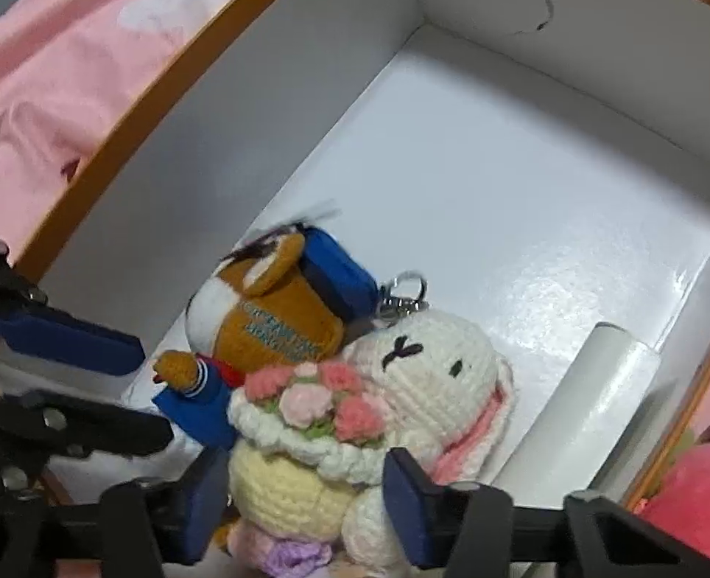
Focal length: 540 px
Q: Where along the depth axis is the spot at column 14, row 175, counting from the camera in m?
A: About 0.252 m.
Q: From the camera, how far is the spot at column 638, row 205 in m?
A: About 0.254 m.
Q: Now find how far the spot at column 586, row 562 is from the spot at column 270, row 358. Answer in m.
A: About 0.152 m.
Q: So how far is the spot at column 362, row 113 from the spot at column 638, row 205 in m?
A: About 0.161 m.
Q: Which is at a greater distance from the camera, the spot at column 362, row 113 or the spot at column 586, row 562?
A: The spot at column 362, row 113.
